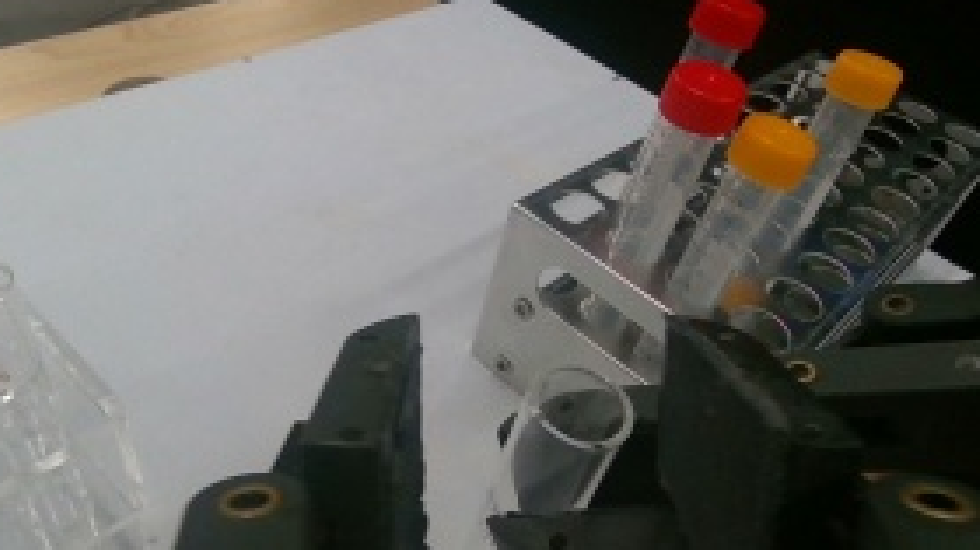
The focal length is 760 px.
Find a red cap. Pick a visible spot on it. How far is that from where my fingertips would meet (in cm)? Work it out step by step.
Where the fingertips would meet: pixel (532, 381), depth ≈ 11.2 cm
Red cap: pixel (705, 92), depth ≈ 19.6 cm
Ahead = object depth − fingertip depth = 19.6 − 11.2 = 8.4 cm
Right of the fingertips ≈ 5.2 cm
Down from the fingertips ≈ -7.3 cm
Total distance = √(ahead² + right² + down²) = √(8.4² + 5.2² + (-7.3)²) = 12.3 cm
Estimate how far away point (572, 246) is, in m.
0.24
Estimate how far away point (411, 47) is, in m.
0.47
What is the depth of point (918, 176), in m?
0.31
